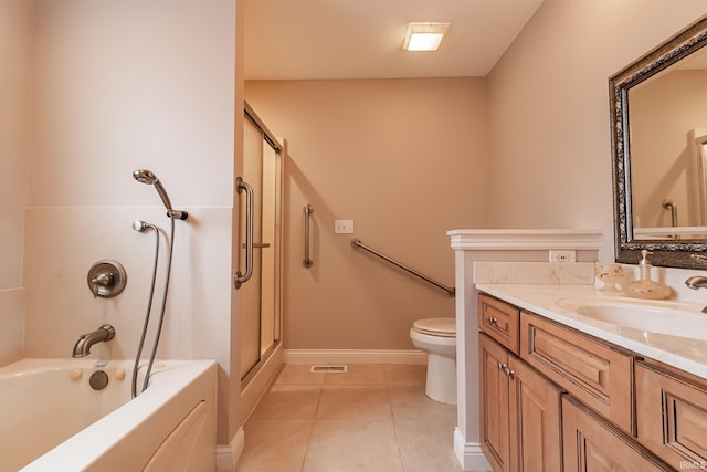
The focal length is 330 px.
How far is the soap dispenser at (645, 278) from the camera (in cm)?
109.0
